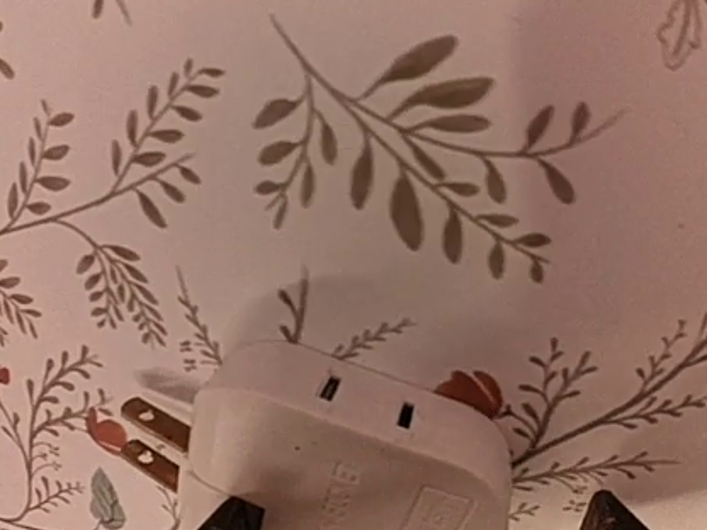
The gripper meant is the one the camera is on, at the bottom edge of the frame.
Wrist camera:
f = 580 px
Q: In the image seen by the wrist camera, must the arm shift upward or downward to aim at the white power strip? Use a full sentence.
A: In the wrist camera image, pointing straight at the white power strip requires the gripper to move up.
